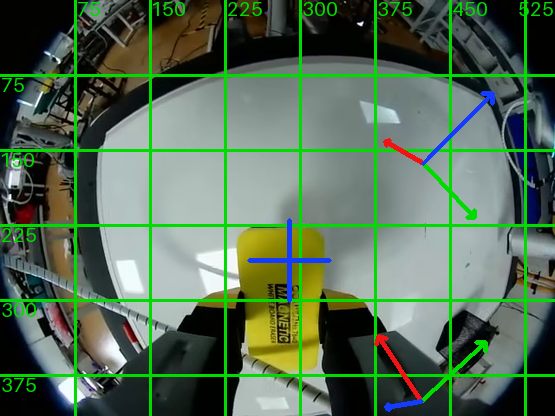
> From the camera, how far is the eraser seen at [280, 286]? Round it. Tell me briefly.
Roughly 9 cm from the viewpoint.
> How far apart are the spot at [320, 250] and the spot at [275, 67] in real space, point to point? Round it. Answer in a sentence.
It's about 22 cm.
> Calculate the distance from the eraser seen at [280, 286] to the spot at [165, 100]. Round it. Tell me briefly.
approx 26 cm
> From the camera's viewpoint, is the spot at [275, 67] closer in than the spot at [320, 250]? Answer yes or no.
no
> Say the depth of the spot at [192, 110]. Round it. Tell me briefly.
Maybe 18 cm.
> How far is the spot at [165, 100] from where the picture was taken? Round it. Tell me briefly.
Somewhere near 18 cm.
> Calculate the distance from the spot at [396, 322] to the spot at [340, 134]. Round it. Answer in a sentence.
I get 24 cm.
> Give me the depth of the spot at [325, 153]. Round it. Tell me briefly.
About 17 cm from the camera.
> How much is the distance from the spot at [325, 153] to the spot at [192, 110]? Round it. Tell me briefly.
~16 cm
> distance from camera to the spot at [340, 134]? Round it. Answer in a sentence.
The camera is 17 cm from the spot at [340, 134].
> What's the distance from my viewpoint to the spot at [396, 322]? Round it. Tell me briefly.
Depth: 17 cm.
